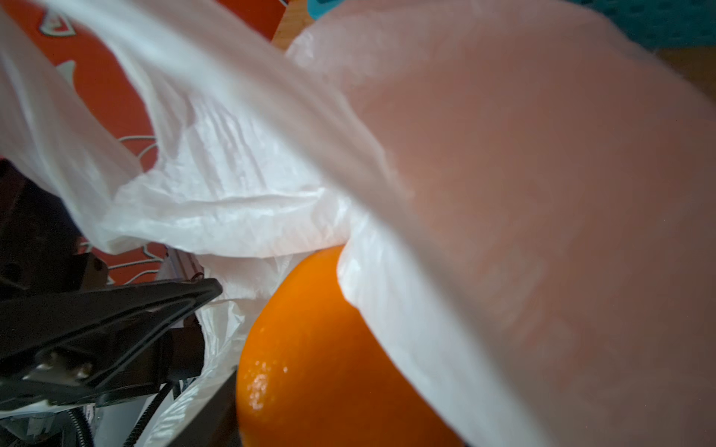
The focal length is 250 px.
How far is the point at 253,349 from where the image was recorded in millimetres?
67

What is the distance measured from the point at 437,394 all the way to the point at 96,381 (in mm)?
167

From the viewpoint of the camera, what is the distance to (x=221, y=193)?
0.07 metres

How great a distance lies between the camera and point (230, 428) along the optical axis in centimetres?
6.5

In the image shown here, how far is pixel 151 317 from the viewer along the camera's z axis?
0.420ft

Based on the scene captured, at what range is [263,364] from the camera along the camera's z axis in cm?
6.4

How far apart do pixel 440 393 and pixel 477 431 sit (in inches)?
0.49

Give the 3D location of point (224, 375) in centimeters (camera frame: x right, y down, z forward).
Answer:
(-13.0, 15.5, 25.9)

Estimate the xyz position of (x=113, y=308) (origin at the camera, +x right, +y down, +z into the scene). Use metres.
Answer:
(-0.100, 0.036, 0.106)

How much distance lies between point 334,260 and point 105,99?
577 mm

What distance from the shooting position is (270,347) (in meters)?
0.07

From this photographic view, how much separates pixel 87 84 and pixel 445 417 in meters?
0.62

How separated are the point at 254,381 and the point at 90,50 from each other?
0.58 meters

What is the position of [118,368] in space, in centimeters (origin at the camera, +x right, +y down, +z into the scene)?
(-12.2, 7.6, 13.2)

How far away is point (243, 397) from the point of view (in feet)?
0.21

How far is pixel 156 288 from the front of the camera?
10.6 cm

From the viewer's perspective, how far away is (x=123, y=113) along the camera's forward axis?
17.57 inches
